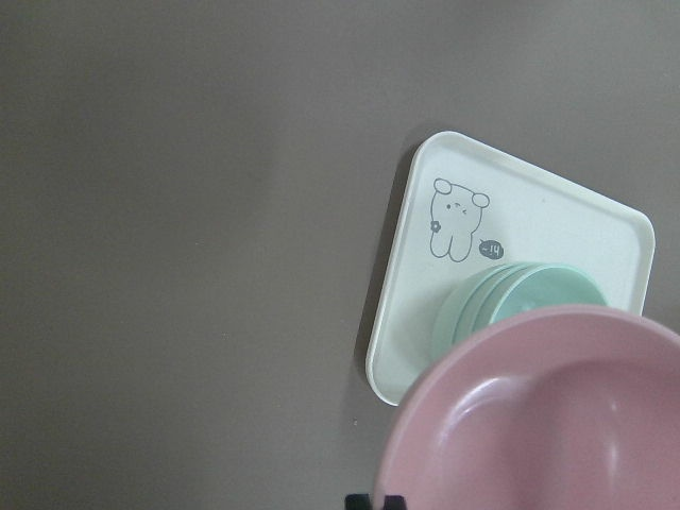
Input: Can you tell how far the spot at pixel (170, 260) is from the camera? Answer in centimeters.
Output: approx. 32.0 centimeters
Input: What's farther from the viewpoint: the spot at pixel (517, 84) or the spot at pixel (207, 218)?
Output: the spot at pixel (517, 84)
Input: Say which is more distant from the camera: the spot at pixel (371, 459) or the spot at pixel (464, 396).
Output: the spot at pixel (371, 459)
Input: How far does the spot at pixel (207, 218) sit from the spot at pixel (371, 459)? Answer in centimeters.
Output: approx. 22.7 centimeters
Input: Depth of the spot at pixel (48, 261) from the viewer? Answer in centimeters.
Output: approx. 29.0 centimeters
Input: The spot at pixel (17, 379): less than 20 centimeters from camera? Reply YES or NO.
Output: NO
